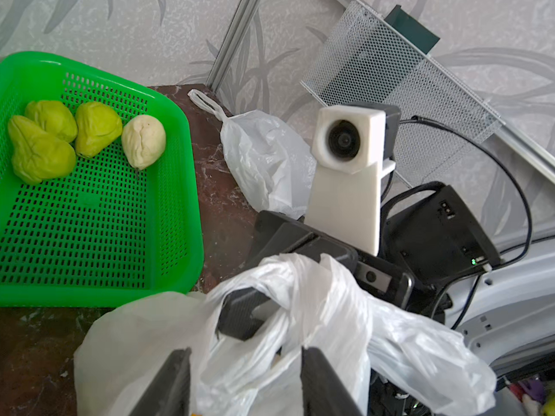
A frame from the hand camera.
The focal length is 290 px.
**find the forward offset of the green basket at pixel (91, 238) from the fingertips along the gripper's pointing direction
Measure in cm.**
27.3

**how much to nudge the hand left or right for the green basket at pixel (91, 238)
Measure in cm.**
21.4 left

